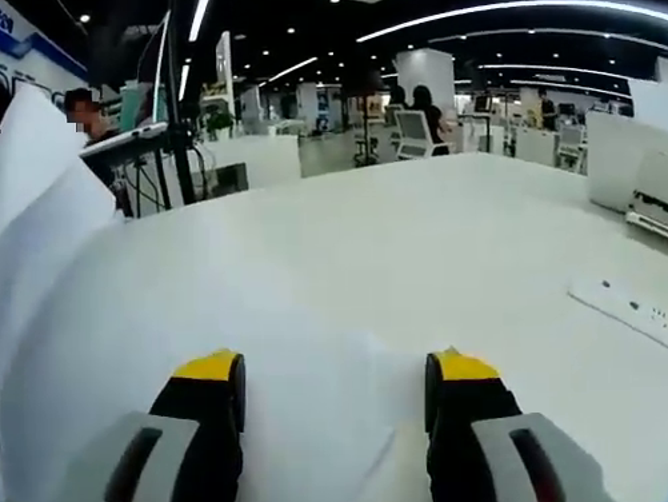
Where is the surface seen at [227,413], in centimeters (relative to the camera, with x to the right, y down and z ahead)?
(-3.2, 4.9, 7.0)

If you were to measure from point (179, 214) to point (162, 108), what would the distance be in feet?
0.820

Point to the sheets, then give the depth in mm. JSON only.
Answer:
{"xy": [134, 347], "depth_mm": 135}

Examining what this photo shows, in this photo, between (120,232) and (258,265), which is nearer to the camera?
(258,265)

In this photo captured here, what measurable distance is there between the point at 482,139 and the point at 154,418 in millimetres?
3786

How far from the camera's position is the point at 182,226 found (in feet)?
1.066

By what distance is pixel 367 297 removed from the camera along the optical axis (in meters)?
0.179

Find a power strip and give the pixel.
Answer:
(667, 326)

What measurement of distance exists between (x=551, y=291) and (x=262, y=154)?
6.048 feet

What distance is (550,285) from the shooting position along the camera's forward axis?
0.161 meters

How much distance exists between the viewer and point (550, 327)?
4.98 inches

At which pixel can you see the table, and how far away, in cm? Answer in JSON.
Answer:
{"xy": [440, 239], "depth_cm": 24.5}

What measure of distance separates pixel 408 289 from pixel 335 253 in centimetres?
7.7

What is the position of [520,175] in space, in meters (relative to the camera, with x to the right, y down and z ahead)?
(0.382, -0.146, 0.466)

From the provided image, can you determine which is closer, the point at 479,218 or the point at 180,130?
the point at 479,218

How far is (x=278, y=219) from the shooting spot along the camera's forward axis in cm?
31.8

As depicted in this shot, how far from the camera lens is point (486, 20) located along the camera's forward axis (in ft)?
9.774

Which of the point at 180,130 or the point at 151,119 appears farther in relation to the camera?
the point at 180,130

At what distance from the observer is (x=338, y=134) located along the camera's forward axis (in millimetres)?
4729

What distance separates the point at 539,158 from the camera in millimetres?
3962
